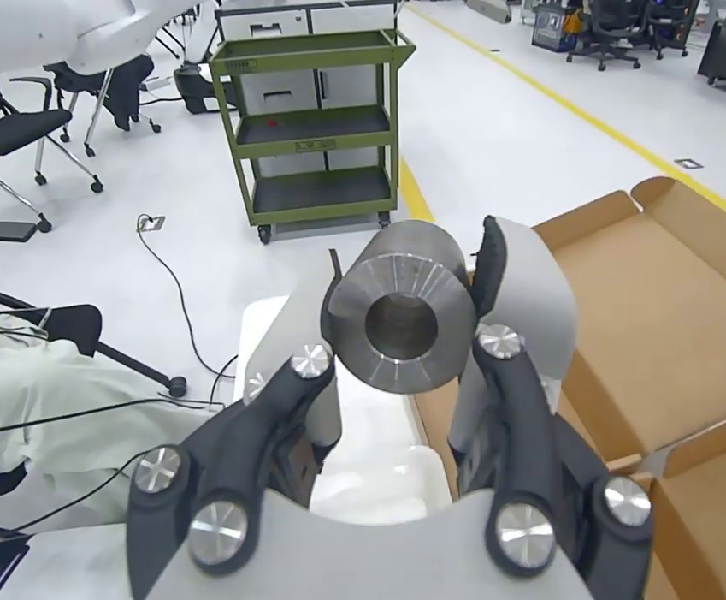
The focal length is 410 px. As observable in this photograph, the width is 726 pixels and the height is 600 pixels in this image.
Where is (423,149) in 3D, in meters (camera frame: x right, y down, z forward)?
(0.341, -0.891, 2.334)

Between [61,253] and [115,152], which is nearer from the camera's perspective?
[61,253]

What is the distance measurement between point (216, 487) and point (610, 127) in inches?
122.44

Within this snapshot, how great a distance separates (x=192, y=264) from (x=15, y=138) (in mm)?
983

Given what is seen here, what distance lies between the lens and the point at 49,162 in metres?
2.593

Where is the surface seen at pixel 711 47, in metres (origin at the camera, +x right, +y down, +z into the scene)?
(2.810, -2.016, 2.765)

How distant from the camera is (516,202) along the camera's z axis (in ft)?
6.233

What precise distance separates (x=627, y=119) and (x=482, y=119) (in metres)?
1.028

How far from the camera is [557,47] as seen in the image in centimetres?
366.7

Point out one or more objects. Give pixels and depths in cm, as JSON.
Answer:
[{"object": "metal cylinder", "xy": [405, 321], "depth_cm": 10.6}]

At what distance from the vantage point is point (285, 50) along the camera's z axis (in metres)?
1.448

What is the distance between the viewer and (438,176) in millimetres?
2102

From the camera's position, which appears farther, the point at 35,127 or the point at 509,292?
the point at 35,127

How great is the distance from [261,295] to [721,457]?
1.452m

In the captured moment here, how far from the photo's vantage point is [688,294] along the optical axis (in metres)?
0.480

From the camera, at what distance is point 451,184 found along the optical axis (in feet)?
6.711

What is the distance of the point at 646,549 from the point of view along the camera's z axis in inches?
2.50

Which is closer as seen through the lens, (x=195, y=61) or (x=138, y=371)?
(x=138, y=371)
